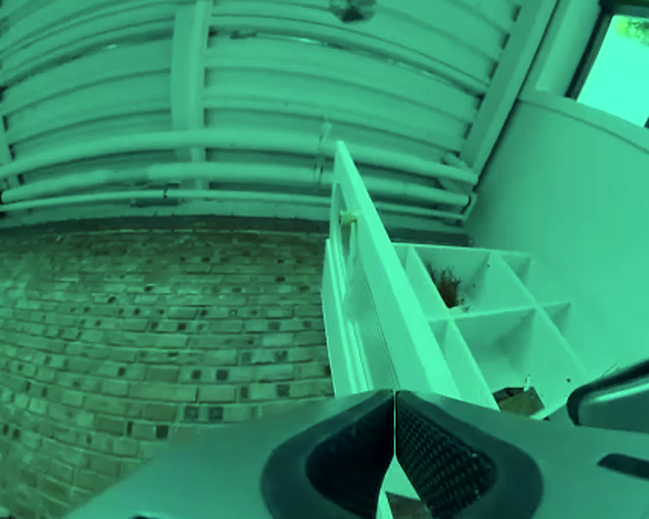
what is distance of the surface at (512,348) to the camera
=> 63.7 cm.
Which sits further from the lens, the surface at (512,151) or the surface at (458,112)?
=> The surface at (458,112).
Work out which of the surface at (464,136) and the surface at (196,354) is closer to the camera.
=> The surface at (196,354).
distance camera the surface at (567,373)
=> 40.2 cm.
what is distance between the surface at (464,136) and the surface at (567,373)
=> 166.9 cm.
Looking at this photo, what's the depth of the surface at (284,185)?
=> 128.8 cm.
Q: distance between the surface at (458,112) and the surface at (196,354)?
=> 197.2 cm.
